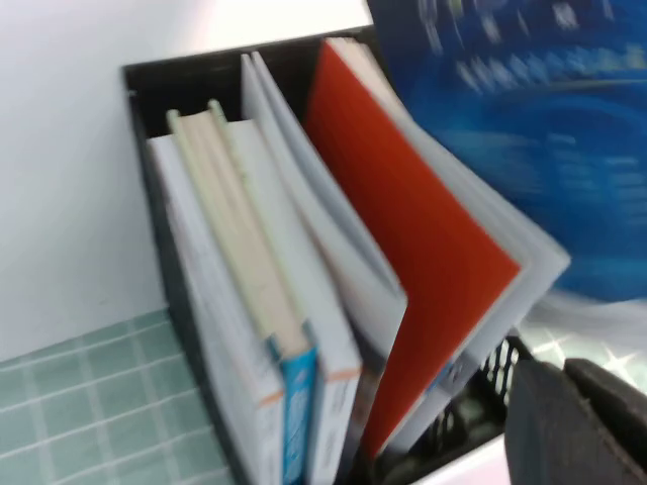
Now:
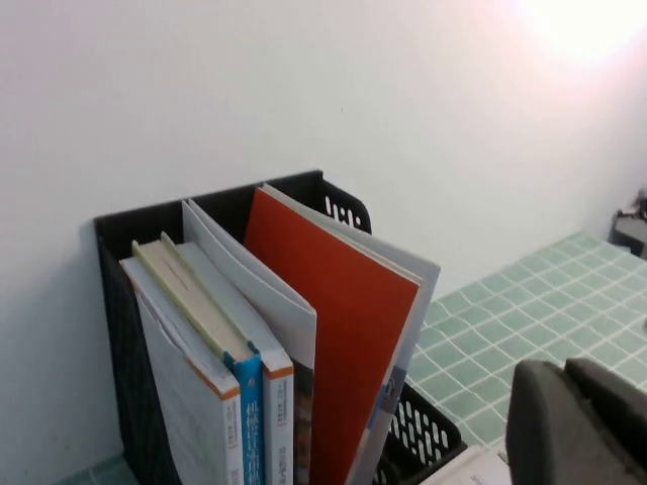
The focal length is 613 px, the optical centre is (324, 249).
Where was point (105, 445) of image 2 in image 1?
[146, 302]
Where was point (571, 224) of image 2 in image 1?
out of view
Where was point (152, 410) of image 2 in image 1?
[188, 313]
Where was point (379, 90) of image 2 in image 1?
out of view
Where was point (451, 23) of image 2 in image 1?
out of view
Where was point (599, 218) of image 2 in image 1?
out of view
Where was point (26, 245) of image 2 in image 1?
[33, 95]
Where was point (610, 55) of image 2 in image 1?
out of view
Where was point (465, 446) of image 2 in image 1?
hidden
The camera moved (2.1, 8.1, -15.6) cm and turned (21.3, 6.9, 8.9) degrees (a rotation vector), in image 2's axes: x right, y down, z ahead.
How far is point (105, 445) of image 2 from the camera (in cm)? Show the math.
In image 1: (146, 302)
Lens distortion: small
Corrected for the turn = (146, 302) rotated by (-21.3, -6.9, -8.9) degrees = (66, 599)
Parallax in y = 599 - 445 = 154 px
Pixels from centre = 599 - 249 = 350 px
Depth = (focal length * move down - pixels from centre * move ahead) / parallax = (613 * 8.1 - 350 * (-15.6)) / 154 = (4965.3 - (-5460)) / 154 = 10425.3 / 154 = 67.7 cm
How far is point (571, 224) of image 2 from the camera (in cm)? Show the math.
In image 1: out of view, so can't triangulate
Depth by eye ~ 114.0 cm
